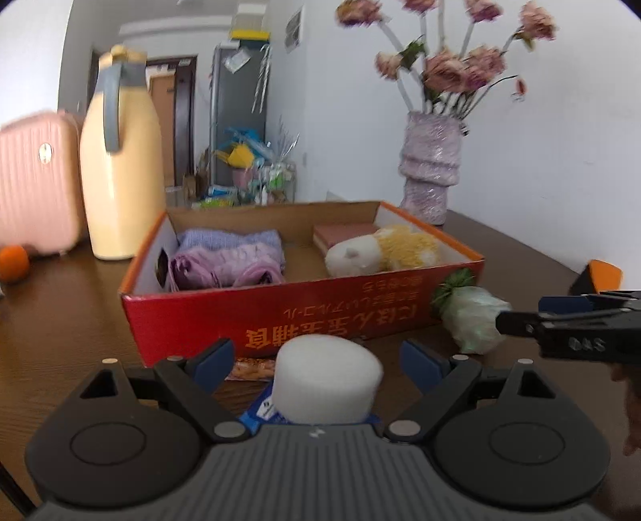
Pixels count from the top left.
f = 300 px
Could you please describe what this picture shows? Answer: A robot gripper holds a white, rounded object in front of a red cardboard box of soft items on a dark wooden table, with a jug, a pink case and a vase of flowers behind it.
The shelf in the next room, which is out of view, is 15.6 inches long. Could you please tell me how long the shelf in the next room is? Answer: 15.6 inches
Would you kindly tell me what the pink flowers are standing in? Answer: The pink flowers are in a ribbed, pale purple vase.
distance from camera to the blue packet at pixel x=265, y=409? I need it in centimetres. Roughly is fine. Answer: approximately 16 centimeters
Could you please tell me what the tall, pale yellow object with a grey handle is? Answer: It is a thermos jug.
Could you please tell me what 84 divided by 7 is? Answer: It is 12.
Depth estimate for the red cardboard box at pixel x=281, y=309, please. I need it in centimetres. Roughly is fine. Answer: approximately 21 centimeters
